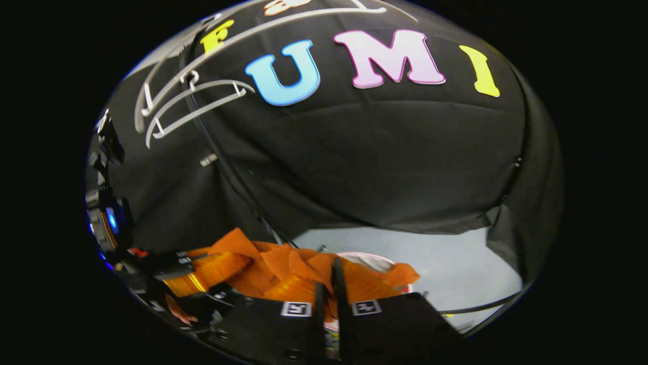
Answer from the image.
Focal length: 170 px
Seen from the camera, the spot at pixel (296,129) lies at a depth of 64.0 centimeters.
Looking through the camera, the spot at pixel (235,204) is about 103.7 centimeters away.
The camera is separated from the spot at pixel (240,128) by 68.6 centimeters.
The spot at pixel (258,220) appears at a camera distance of 116.4 centimeters.
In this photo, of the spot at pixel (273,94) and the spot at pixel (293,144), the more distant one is the spot at pixel (293,144).
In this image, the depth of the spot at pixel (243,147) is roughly 76.7 centimeters.
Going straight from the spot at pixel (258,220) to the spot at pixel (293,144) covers 80.0 centimeters.
